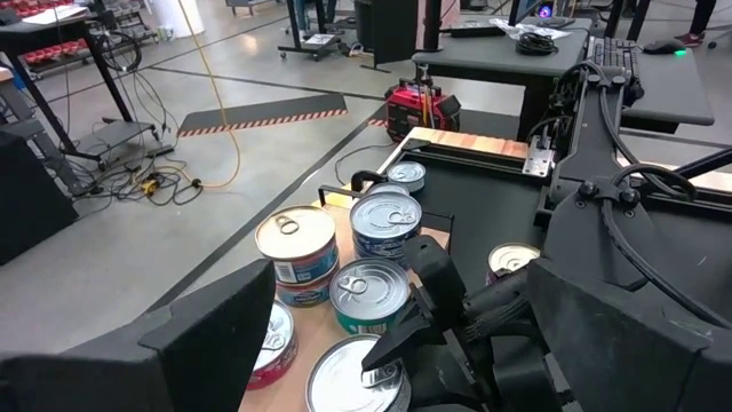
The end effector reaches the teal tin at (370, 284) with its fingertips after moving 1.0 cm to the left, 15.8 cm down and 25.2 cm forward.
